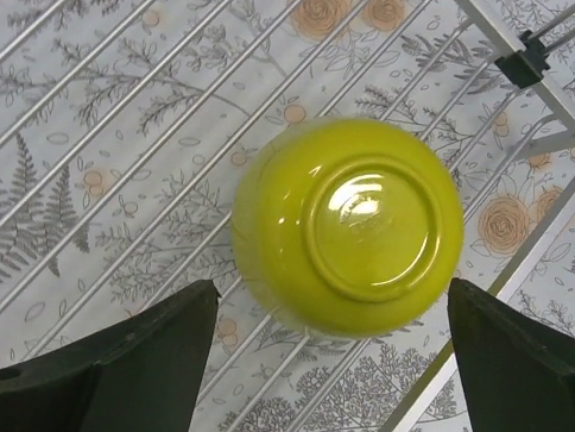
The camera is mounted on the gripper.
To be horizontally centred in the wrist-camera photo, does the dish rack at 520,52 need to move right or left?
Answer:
Left
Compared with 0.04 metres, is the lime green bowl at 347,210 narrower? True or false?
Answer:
False
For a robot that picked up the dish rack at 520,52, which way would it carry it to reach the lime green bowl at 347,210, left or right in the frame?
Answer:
Left
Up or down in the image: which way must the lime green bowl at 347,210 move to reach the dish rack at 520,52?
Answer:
Up
